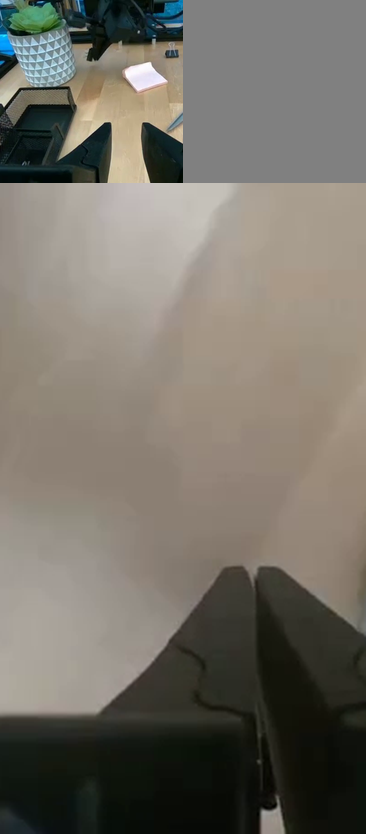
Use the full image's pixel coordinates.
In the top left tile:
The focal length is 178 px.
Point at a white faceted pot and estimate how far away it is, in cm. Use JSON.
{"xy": [41, 46], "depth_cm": 35.4}
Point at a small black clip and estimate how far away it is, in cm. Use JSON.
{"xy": [171, 53], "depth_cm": 48.2}
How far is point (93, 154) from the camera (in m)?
0.066
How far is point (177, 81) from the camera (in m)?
0.394
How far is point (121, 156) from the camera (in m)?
0.262
